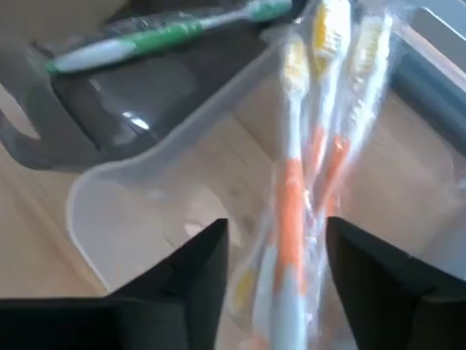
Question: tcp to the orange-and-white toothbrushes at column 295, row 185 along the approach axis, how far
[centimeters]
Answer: 3.0

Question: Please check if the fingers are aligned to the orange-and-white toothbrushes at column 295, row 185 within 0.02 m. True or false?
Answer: true

